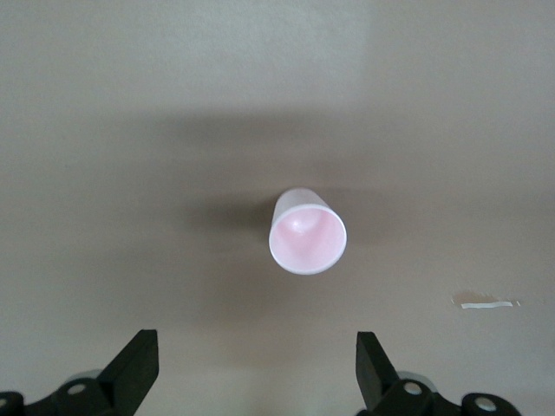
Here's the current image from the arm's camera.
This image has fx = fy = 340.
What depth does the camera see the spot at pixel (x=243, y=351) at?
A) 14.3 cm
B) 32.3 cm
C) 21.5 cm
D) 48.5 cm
D
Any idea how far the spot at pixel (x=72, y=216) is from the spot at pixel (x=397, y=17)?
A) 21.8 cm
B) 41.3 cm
B
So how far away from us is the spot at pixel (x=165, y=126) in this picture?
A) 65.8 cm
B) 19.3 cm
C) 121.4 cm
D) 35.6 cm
D
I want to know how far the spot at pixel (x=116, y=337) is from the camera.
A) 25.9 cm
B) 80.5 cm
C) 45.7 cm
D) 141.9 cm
C
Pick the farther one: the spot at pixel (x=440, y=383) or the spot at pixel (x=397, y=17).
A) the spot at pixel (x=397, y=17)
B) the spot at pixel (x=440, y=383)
B
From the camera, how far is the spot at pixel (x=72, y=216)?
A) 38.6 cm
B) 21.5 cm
A
